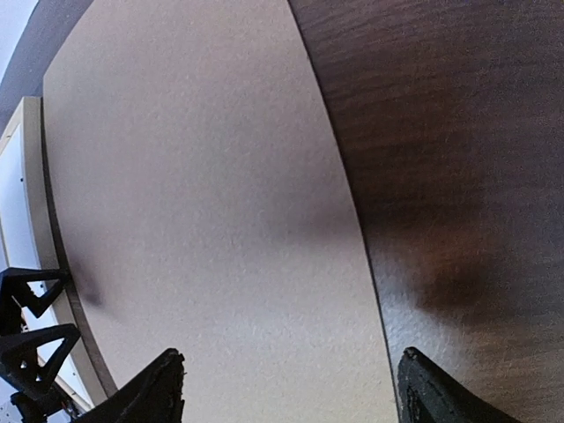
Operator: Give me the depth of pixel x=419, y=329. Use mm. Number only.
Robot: 111
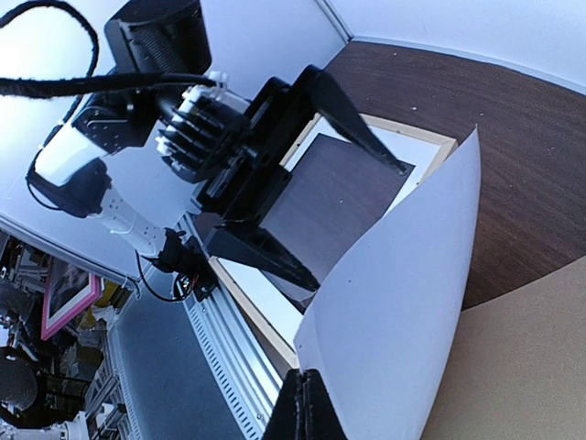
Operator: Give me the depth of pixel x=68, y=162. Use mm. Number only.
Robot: 300
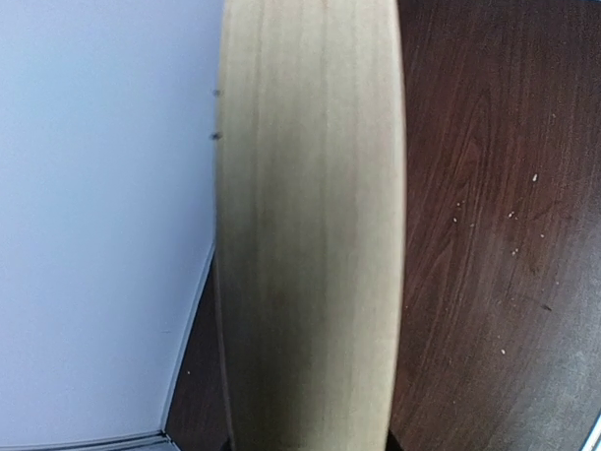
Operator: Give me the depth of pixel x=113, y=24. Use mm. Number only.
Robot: 419
